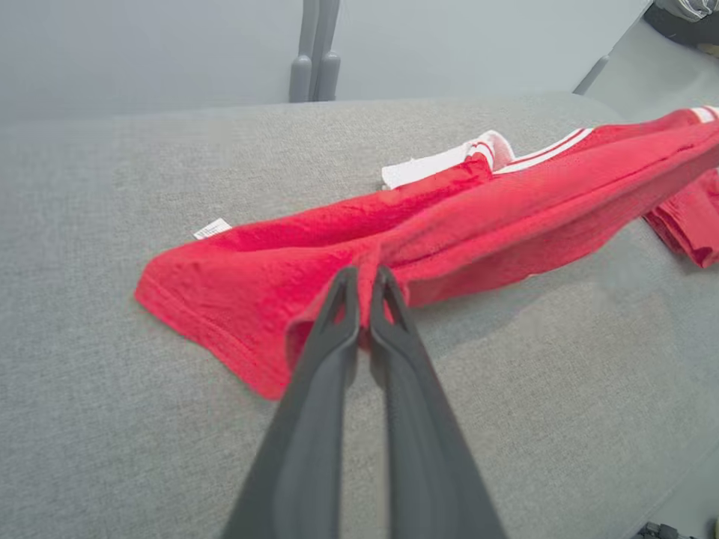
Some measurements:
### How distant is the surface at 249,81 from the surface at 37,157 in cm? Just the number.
44

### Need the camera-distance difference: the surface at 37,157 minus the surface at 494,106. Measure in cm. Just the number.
-21

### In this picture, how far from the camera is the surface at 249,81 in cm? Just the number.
63

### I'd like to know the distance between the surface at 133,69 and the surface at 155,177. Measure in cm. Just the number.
38

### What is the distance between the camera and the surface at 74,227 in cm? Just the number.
25

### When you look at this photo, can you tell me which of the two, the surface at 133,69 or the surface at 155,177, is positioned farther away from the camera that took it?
surface at 133,69

